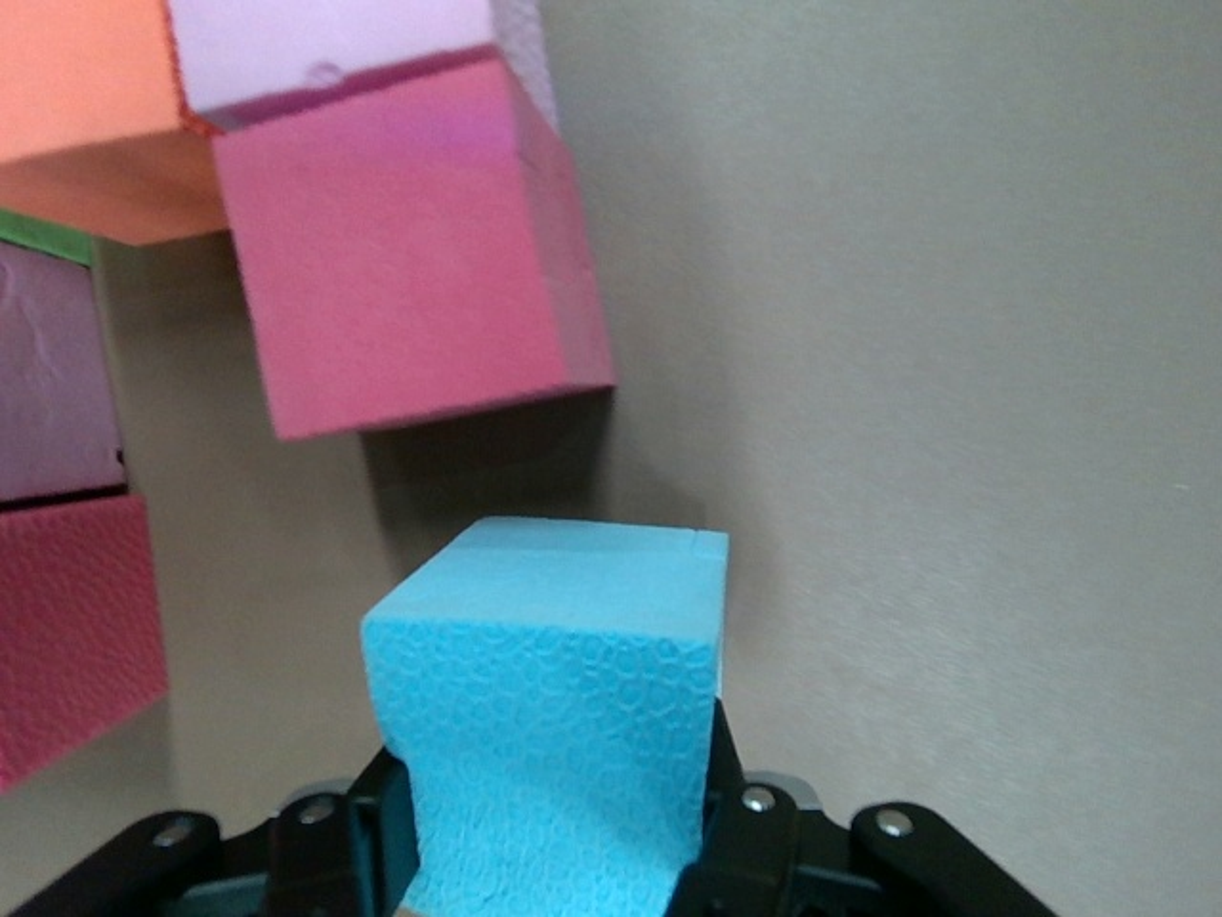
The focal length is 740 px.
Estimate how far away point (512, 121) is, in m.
0.132
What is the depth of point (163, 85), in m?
0.141
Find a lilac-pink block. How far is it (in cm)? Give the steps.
Position in the image: (58, 409)
Opposite edges: (62, 260), (62, 491)
Span in pixels = 491 - 260 = 231 px
Physical span ~ 6.4 cm
Distance = focal length * physical span / span in pixels = 740 * 6.4 / 231 = 20.5 cm
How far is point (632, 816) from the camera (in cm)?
12.2
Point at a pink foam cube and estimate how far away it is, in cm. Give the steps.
Position in the image: (83, 660)
Opposite edges: (84, 501), (84, 742)
Span in pixels = 742 - 501 = 241 px
Physical span ~ 6.1 cm
Distance = focal length * physical span / span in pixels = 740 * 6.1 / 241 = 18.7 cm
